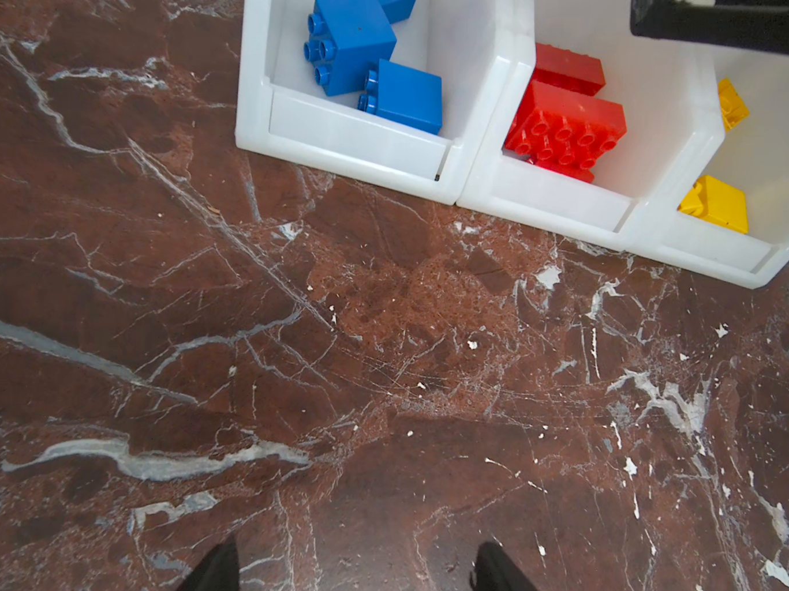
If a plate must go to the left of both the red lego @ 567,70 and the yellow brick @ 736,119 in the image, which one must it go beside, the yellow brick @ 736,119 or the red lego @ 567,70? The red lego
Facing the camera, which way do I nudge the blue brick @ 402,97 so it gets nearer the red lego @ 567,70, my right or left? Left
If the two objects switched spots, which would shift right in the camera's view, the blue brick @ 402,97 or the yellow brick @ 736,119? The blue brick
